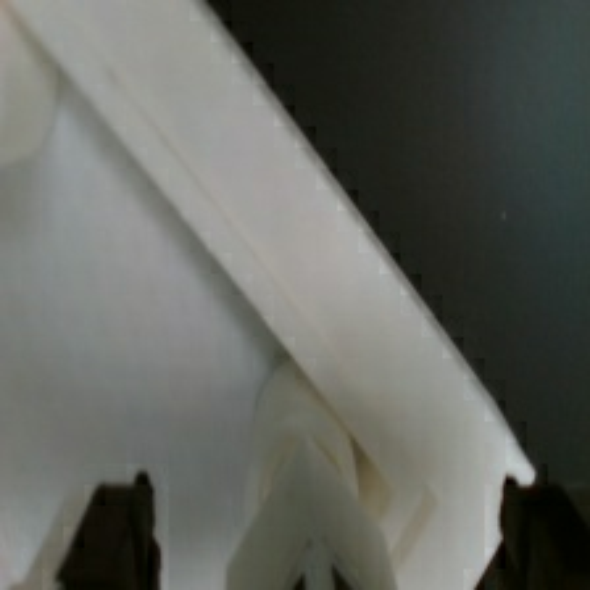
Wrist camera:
the depth at the panel at pixel (133, 343)? Tell me briefly.
Answer: 13.9 cm.
How far away does the leg at pixel (330, 488) sit from the point where this was shot? Answer in a sentence.
Answer: The leg at pixel (330, 488) sits about 9.4 cm away.
Does the spot at (217, 536) lie beyond 6 cm of the camera? Yes or no?
Answer: yes
The spot at (483, 488) is how far from the camera? Answer in a sentence.
Answer: It's 11.8 cm away.
